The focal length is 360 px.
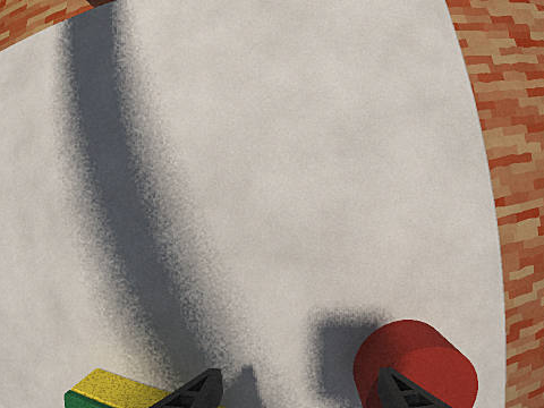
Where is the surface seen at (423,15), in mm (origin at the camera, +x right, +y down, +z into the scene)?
(86, -112, 178)

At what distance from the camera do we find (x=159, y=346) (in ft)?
0.62

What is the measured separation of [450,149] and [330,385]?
0.15m

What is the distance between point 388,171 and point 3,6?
143.6 cm

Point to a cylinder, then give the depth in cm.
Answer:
(416, 363), 13.8 cm

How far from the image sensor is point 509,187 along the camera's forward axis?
782 mm

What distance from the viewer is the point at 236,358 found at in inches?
7.33

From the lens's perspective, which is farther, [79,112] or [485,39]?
[485,39]

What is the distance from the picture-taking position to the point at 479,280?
17.6 centimetres

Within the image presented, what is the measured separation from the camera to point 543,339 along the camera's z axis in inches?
30.25

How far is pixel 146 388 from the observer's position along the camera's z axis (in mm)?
185

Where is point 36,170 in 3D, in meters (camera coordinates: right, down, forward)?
(-0.151, -0.021, 0.197)

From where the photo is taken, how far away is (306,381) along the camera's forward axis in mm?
183

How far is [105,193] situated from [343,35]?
160 mm

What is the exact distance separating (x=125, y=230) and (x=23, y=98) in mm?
123

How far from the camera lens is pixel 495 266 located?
17.5 cm
